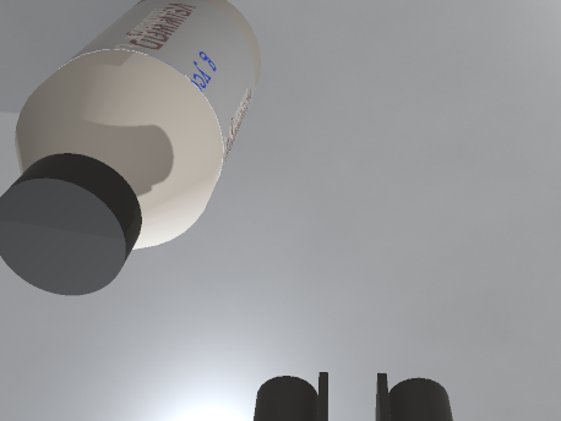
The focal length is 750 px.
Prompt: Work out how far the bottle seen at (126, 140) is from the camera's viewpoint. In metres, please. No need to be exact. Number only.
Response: 0.18

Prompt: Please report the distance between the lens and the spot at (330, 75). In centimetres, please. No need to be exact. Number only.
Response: 28

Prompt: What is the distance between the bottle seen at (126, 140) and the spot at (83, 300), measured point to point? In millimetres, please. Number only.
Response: 181

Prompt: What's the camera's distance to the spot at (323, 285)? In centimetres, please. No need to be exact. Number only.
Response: 33

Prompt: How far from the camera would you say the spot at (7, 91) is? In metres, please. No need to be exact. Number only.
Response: 0.30

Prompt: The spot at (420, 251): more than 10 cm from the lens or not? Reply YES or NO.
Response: YES

